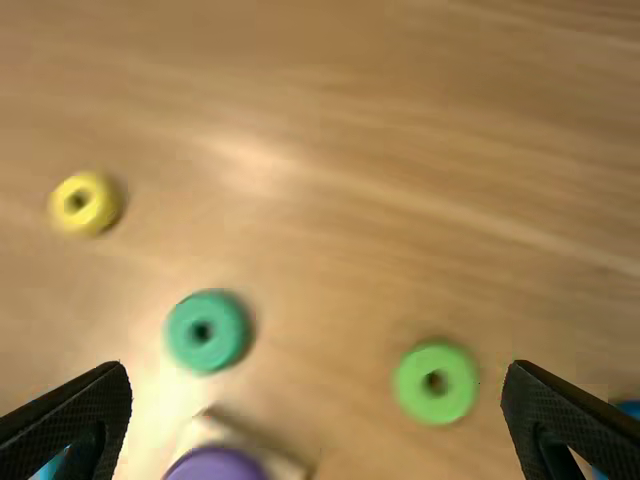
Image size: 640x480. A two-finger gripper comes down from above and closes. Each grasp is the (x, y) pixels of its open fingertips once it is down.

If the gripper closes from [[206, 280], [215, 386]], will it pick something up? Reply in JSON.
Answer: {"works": true}

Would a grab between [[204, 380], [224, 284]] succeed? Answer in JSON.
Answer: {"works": true}

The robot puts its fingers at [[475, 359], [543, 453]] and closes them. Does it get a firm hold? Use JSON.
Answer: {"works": false, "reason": "finger_hits_object"}

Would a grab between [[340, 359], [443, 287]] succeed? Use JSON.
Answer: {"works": false, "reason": "misses"}

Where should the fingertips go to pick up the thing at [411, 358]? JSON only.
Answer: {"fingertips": [[399, 421], [463, 337]]}

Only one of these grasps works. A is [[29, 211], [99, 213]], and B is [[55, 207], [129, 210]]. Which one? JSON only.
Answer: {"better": "B", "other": "finger_hits_object"}

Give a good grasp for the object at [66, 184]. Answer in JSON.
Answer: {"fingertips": [[74, 245], [111, 168]]}

